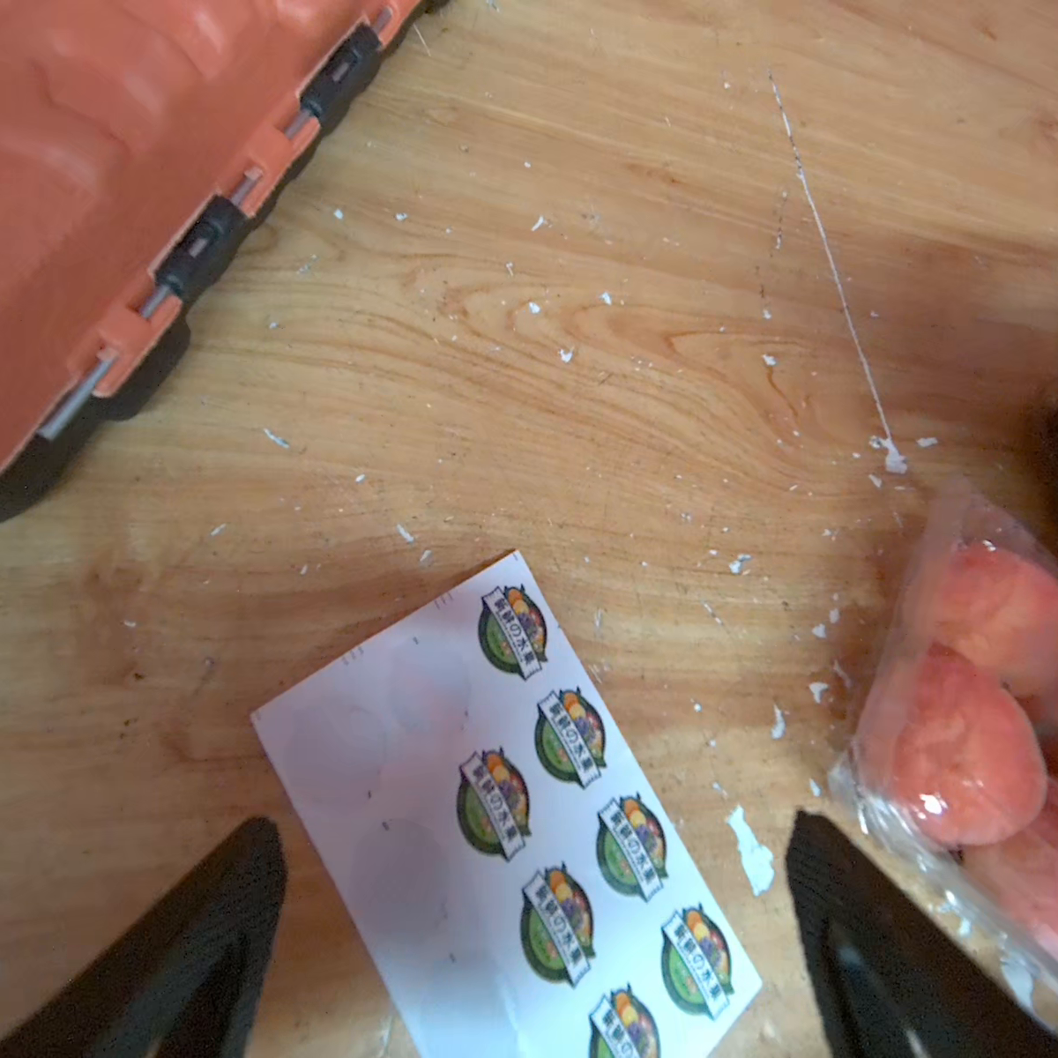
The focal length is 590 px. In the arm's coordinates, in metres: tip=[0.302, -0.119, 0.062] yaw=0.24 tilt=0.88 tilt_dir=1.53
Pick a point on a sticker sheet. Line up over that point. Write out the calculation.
Sticker sheet: pixel (539, 916)
Spot straight below the gripper: (464, 818)
Gap right in the image ≈ 0.018 m
Gap up in the image ≈ -0.020 m
Image right, in the arm's axes = (cos(yaw), sin(yaw)) = (cos(0.24), sin(0.24)) = (0.971, 0.238)
Image up, in the arm's axes = (-sin(yaw), cos(yaw)) = (-0.238, 0.971)
Move = gap right × image right + gap up × image up = 0.018 × (0.971, 0.238) + (-0.020) × (-0.238, 0.971) = (0.022, -0.015) m
Target = tip + move = (0.302, -0.119) + (0.022, -0.015) = (0.324, -0.134) m
Distance to move = √(0.022² + (-0.015)²) = 0.027 m
Lined up before the move (within 0.02 m)? 0.027 ≥ 0.02, so no
